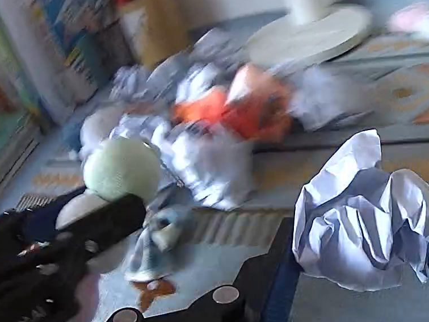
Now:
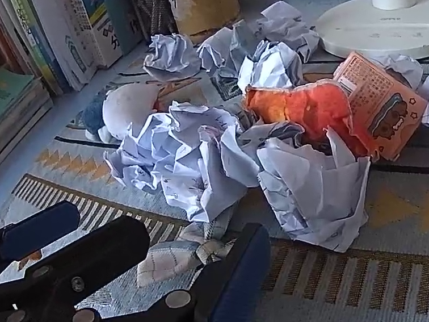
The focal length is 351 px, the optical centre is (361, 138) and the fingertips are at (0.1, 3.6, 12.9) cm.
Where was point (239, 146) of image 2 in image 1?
[164, 142]
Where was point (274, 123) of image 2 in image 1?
[188, 123]
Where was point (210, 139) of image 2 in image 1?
[147, 140]
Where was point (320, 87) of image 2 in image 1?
[211, 95]
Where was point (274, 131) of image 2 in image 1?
[186, 129]
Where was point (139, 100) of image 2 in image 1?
[109, 121]
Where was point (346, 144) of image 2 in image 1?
[232, 132]
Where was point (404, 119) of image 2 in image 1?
[281, 111]
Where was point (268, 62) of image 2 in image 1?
[195, 80]
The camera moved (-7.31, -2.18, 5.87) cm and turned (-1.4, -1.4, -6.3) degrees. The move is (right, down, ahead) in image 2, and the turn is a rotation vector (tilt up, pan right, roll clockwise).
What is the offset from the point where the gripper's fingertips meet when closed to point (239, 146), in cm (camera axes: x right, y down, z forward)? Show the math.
Same point in image 1: (164, 142)
Lens distortion: too large to triangulate
Estimated depth ≈ 16.1 cm
Right of the camera ≈ -5.9 cm
Down from the camera ≈ 0.4 cm
Offset = (right, down, depth) − fingertips = (-5.9, 0.4, 16.1) − (0.1, 3.6, 12.9) = (-6.0, -3.2, 3.2) cm
Between the fingers? no
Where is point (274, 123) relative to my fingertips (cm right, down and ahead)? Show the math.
Same point in image 1: (188, 123)
Lens distortion: too large to triangulate
Estimated depth ≈ 17.3 cm
Right of the camera = (x − centre x) × depth / focal length = (274 − 361) × 17.3 / 351 = -4.3 cm
Down from the camera = (y − centre y) × depth / focal length = (123 − 138) × 17.3 / 351 = -0.7 cm
Offset = (right, down, depth) − fingertips = (-4.3, -0.7, 17.3) − (0.1, 3.6, 12.9) = (-4.4, -4.3, 4.4) cm
Between the fingers? no
